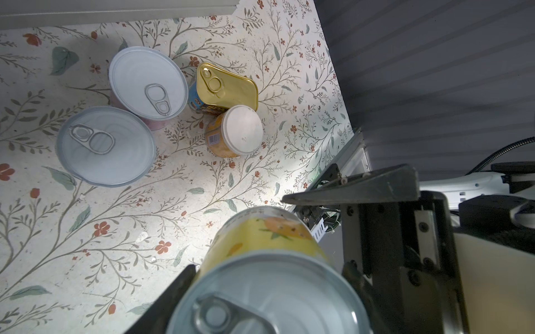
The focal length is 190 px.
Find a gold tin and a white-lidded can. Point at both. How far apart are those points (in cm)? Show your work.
Gold tin: at (229, 86), depth ≈ 28.3 cm
White-lidded can: at (242, 130), depth ≈ 26.3 cm
Gap across the image ≈ 6.9 cm
Depth gap = 28.3 - 26.3 = 2.0 cm
Straight-line distance = √(gap across the image² + depth gap²) = √(6.9² + 2.0²) = 7.2 cm
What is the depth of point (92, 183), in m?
0.175
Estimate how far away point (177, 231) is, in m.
0.274
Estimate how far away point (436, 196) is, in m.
0.118
